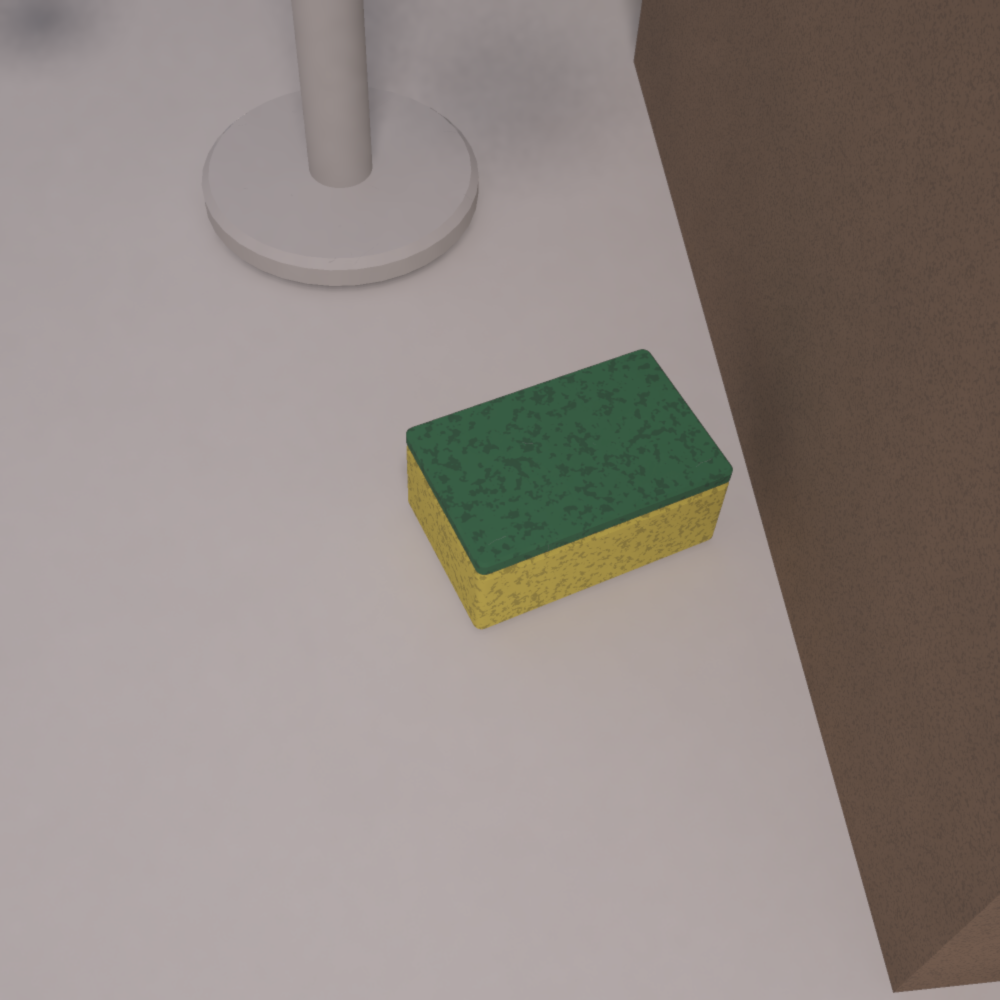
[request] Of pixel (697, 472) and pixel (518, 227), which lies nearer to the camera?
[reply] Pixel (697, 472), I think.
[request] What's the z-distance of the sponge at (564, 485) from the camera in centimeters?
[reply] It's 37.8 cm away.
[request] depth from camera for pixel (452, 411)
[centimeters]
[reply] Somewhere near 44.2 cm.
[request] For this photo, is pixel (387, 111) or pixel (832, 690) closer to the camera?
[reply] Should be pixel (832, 690).
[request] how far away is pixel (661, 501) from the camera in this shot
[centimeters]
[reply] 37.7 cm.
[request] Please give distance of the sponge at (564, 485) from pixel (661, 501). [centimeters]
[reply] Roughly 2.9 cm.
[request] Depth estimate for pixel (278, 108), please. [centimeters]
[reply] That's 51.3 cm.
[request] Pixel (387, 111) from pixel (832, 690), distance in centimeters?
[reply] Looks like 29.6 cm.
